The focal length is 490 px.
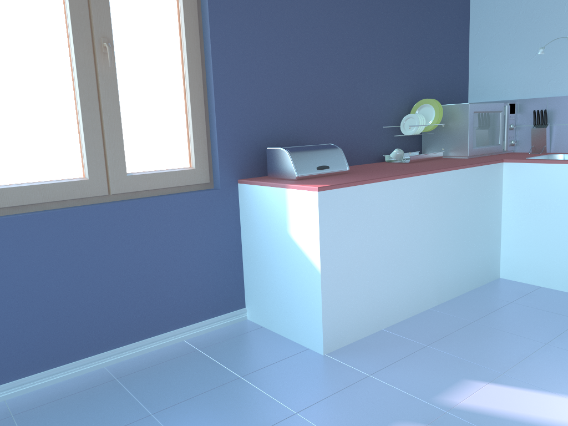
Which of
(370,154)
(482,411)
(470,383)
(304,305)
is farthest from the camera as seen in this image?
(370,154)

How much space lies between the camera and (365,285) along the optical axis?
2.31 m

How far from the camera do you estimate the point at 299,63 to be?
2.68m

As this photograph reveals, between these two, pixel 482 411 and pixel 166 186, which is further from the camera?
pixel 166 186

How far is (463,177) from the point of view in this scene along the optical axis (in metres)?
2.74

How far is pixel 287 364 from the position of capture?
2111 mm

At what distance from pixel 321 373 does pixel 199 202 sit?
979 mm

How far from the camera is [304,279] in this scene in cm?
221

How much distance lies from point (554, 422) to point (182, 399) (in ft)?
4.29

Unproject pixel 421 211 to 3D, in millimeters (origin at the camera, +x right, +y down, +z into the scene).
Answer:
(708, -10, 2526)

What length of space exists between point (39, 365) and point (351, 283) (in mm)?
1361

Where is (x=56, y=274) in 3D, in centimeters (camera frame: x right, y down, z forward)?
(-93, 25, 201)

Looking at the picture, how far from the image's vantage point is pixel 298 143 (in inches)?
108

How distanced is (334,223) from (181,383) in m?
0.92

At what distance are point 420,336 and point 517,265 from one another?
1.08m

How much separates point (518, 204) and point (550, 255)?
34cm

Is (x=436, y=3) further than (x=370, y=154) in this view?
Yes

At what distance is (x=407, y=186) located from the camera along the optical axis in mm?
2432

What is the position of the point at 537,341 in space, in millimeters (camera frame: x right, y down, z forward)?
(1143, 581, 2215)

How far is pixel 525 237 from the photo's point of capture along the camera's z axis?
116 inches

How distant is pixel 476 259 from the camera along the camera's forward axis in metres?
2.92

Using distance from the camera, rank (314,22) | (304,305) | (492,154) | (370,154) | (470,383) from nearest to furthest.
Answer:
(470,383)
(304,305)
(314,22)
(370,154)
(492,154)

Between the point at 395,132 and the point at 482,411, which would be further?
the point at 395,132
